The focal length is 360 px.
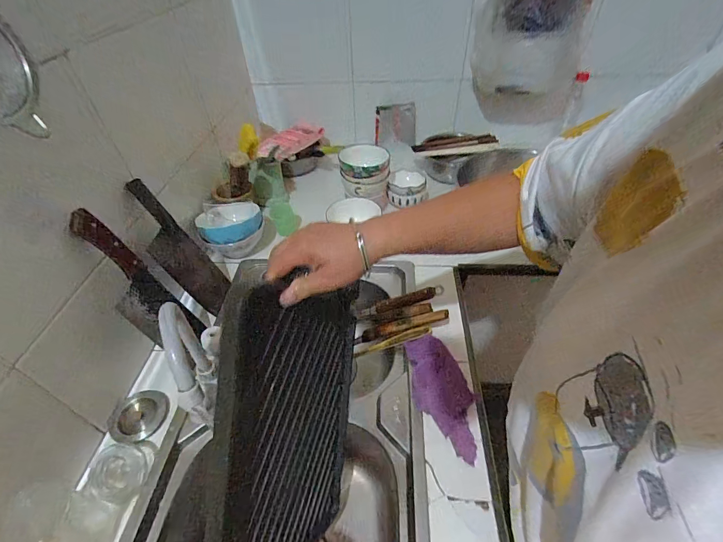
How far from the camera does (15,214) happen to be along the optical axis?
1.496 ft

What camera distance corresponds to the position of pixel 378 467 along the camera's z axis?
631 mm

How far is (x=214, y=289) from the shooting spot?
2.446 feet

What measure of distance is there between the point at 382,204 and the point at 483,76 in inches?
16.42

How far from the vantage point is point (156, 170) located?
101.9 cm

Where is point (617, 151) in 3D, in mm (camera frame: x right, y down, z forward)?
(198, -92, 279)

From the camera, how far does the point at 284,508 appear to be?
57.8cm

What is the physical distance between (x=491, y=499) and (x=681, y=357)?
0.403 metres

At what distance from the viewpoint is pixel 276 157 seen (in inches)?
41.37

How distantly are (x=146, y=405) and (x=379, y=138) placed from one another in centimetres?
100.4

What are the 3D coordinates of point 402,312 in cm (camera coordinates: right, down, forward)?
(7.9, 7.9, 69.7)

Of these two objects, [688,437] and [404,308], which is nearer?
[688,437]

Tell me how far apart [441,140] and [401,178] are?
8.46 inches

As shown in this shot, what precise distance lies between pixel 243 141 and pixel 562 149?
75.7 cm

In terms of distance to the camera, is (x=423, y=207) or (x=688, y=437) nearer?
(x=688, y=437)

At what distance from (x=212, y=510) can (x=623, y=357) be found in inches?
23.49

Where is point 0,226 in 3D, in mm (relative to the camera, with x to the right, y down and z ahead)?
(-460, -56, 460)

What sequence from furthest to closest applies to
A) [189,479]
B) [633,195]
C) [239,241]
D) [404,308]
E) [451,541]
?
[239,241] > [404,308] > [189,479] > [451,541] > [633,195]

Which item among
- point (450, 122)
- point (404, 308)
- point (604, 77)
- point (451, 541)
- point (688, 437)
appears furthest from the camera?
point (450, 122)

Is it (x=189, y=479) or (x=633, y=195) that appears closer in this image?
(x=633, y=195)

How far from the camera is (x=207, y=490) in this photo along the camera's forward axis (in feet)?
1.839

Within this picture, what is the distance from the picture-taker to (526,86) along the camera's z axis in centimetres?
100.9

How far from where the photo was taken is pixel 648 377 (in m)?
0.207
